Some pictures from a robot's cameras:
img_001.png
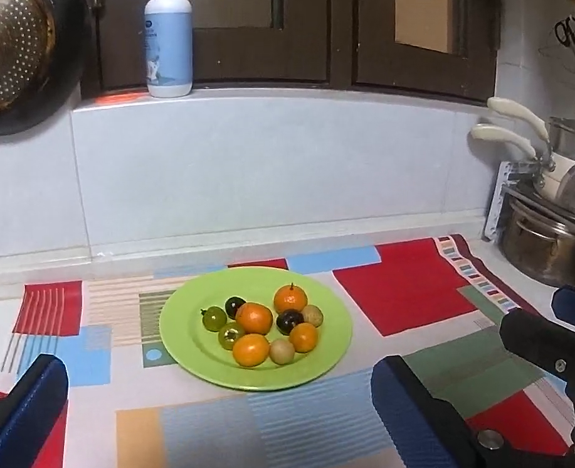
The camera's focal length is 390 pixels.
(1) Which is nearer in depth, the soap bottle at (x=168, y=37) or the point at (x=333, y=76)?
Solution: the soap bottle at (x=168, y=37)
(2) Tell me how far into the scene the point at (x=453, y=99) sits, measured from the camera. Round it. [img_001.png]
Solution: approximately 0.67 m
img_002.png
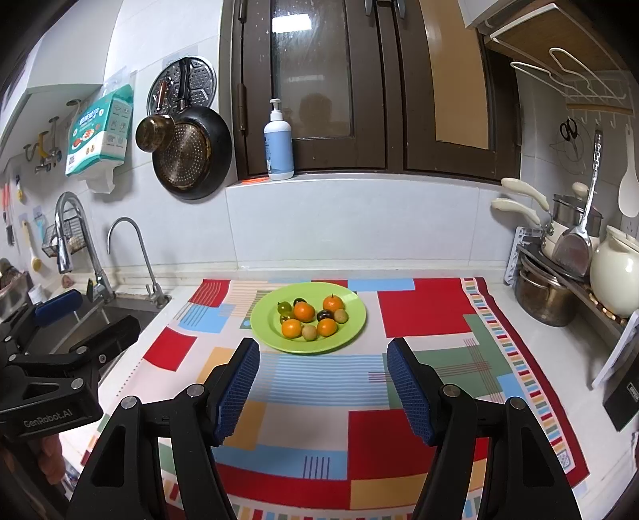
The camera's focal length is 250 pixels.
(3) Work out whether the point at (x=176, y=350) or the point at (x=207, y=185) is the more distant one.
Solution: the point at (x=207, y=185)
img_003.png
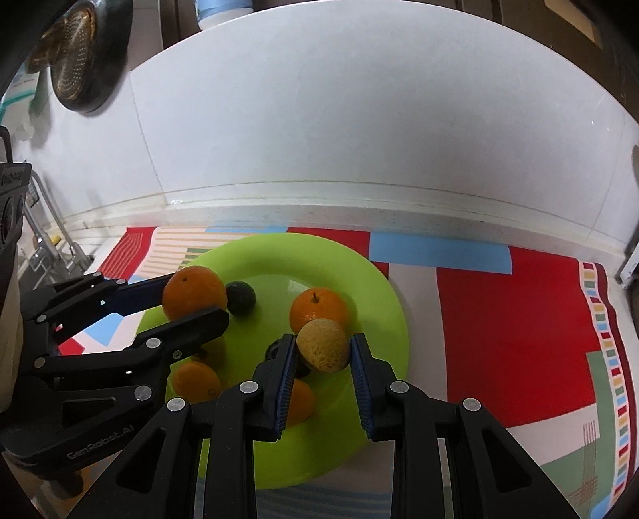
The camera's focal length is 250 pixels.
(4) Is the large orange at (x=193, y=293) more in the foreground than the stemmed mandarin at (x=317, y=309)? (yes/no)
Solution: yes
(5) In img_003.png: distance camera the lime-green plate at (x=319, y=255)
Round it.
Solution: approximately 0.22 m
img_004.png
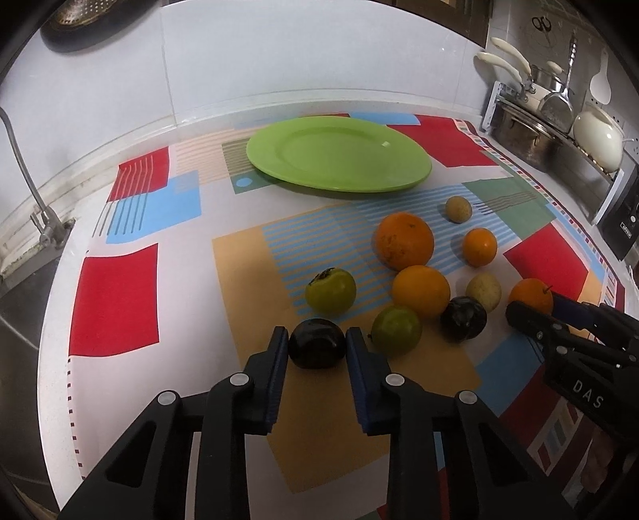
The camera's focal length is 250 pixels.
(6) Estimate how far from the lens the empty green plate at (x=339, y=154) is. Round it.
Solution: approximately 0.27 m
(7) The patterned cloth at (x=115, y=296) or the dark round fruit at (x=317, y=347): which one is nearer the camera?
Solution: the dark round fruit
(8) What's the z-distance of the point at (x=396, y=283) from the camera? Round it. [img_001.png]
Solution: approximately 0.56 m
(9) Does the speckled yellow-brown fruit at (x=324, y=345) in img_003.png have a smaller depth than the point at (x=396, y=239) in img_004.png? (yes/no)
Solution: yes
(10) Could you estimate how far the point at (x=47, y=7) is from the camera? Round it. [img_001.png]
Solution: approximately 0.30 m
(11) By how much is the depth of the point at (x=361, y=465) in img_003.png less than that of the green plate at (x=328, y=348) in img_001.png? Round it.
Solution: 0.29 m
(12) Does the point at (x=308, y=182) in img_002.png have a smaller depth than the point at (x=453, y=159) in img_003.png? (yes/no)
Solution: no
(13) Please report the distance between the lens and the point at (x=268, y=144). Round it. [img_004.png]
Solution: approximately 0.26 m
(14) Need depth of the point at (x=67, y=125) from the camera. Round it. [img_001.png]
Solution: approximately 0.40 m
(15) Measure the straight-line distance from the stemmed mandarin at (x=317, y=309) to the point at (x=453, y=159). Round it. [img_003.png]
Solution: approximately 0.18 m
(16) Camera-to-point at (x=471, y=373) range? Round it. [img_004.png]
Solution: approximately 0.12 m
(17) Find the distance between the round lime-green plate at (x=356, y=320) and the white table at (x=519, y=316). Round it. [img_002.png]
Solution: approximately 0.39 m
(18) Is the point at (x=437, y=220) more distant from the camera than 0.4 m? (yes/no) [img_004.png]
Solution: no
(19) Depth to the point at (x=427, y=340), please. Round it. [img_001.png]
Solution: approximately 0.44 m
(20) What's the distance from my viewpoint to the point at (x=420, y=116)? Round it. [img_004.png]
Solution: approximately 0.40 m
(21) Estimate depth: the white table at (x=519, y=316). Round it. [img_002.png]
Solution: approximately 0.42 m
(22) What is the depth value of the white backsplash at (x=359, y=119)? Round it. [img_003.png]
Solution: approximately 0.18 m
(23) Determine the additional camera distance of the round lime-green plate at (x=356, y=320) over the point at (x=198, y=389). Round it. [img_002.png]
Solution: approximately 0.37 m
